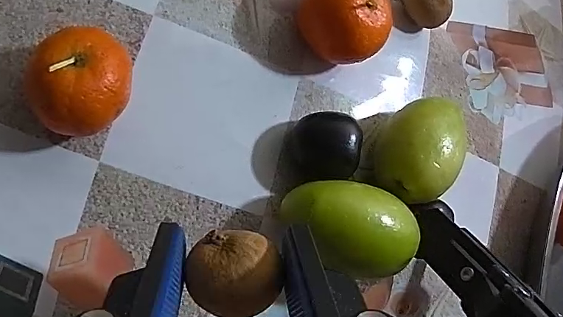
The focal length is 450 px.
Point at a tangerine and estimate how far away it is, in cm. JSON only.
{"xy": [79, 71], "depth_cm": 13.4}
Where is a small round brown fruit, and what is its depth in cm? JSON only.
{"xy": [234, 274], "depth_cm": 10.7}
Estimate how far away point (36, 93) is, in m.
0.133
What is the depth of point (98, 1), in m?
0.171
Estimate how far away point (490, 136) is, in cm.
22.2
